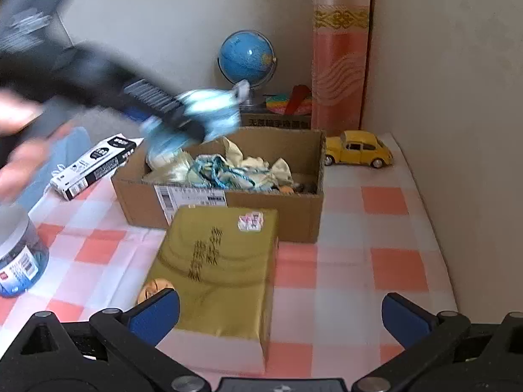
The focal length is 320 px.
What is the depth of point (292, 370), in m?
0.22
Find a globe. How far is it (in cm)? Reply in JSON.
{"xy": [246, 57], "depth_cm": 95.9}
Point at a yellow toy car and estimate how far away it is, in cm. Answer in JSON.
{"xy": [355, 147], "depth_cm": 43.3}
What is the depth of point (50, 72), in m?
0.11
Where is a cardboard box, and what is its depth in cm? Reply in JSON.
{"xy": [216, 255], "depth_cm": 23.5}
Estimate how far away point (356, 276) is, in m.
0.29
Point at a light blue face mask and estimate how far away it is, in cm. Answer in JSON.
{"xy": [216, 107], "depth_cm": 24.1}
